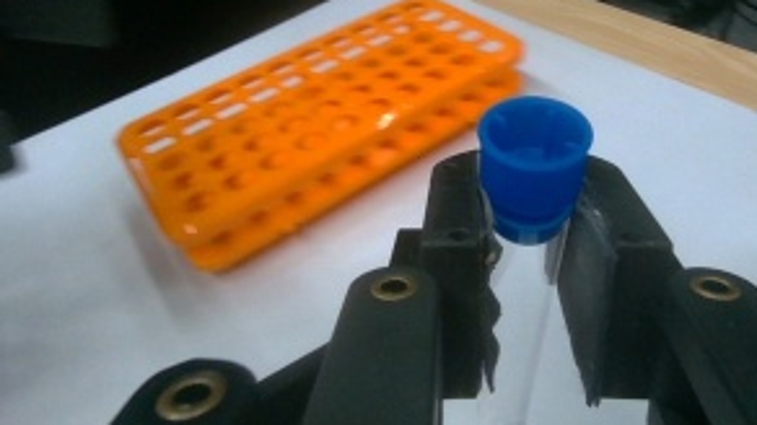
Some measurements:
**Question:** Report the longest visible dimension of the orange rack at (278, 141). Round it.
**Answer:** Roughly 24 cm.

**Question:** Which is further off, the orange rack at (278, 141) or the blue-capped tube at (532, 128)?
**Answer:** The orange rack.

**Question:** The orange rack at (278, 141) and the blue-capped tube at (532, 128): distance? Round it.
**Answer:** Roughly 27 cm.

